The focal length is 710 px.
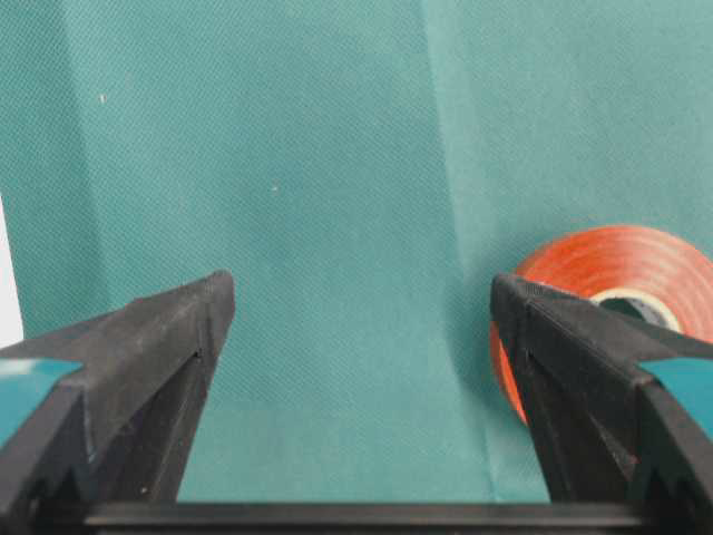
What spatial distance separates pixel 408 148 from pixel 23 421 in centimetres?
16.9

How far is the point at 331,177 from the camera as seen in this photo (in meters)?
0.235

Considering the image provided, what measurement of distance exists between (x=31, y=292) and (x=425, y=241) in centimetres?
13.1

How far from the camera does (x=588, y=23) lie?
23.5 centimetres

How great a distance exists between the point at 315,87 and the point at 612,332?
14.7 centimetres

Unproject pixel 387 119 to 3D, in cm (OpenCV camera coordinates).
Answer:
(1.4, -4.7, 23.5)

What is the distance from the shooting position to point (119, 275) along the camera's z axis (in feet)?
0.771

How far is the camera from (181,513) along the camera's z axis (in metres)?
0.079

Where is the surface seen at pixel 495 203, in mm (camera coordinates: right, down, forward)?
(50, -19, 235)

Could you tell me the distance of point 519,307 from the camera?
0.476ft

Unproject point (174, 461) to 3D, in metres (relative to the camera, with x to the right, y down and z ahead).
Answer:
(-0.031, 0.037, 0.130)

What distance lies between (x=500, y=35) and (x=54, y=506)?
202 millimetres

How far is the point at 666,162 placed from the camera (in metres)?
0.234

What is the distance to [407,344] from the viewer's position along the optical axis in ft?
0.770

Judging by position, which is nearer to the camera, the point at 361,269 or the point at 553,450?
the point at 553,450

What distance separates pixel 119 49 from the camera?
0.773 feet

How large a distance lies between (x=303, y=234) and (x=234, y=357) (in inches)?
1.83

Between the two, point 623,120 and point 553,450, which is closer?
point 553,450

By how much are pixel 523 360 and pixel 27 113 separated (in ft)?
0.597

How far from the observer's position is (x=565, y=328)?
122 millimetres
